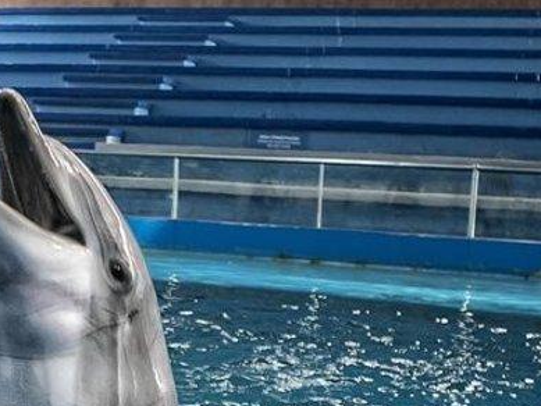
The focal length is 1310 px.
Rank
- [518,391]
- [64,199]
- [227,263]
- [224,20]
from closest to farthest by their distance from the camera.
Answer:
1. [64,199]
2. [518,391]
3. [227,263]
4. [224,20]

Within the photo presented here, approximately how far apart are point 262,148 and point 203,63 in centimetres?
251

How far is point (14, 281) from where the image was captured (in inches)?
81.4

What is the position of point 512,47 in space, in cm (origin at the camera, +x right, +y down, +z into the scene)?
(312, -200, 1778)

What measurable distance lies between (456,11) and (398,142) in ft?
11.5

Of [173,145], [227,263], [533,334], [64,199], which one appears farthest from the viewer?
[173,145]

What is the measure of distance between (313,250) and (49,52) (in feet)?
24.0

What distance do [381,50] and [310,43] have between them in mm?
992

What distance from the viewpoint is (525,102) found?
16.6 m

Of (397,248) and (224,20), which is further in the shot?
(224,20)

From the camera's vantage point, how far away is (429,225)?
43.6 feet

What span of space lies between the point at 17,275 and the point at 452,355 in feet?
19.7

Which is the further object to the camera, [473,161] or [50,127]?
[50,127]

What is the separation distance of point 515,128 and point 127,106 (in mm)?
4917

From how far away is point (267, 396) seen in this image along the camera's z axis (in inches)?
244

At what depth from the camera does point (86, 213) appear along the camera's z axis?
7.23 feet

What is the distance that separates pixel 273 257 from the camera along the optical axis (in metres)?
13.6

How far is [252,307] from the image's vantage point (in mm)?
9526

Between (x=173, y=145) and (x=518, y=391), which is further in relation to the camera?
(x=173, y=145)

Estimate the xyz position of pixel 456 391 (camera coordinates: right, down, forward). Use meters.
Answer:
(0.93, 0.94, 6.65)

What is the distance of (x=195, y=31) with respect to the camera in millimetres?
19249

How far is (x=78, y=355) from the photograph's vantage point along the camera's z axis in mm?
2141

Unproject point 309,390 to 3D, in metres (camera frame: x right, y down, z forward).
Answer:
(0.19, 0.92, 6.44)
